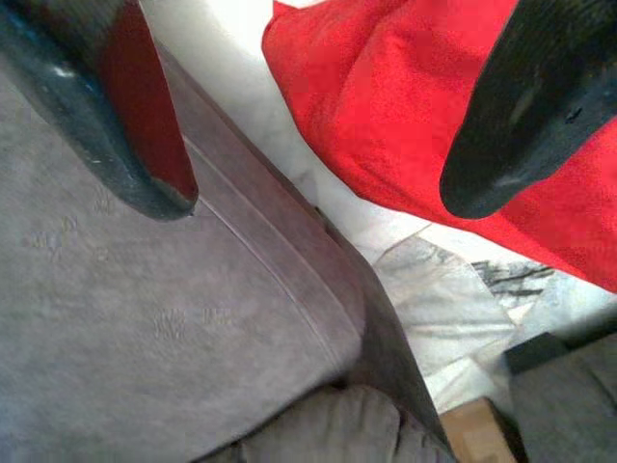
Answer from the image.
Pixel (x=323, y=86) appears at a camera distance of 16.7 inches.
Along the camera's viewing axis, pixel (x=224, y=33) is 22.9 inches out.
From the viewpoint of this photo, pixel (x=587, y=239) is 11.9 inches away.
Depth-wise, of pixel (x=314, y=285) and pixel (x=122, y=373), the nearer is pixel (x=122, y=373).
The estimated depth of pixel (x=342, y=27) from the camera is 14.4 inches.
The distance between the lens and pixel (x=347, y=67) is 14.8 inches.
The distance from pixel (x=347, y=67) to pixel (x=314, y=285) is 8.5 inches.
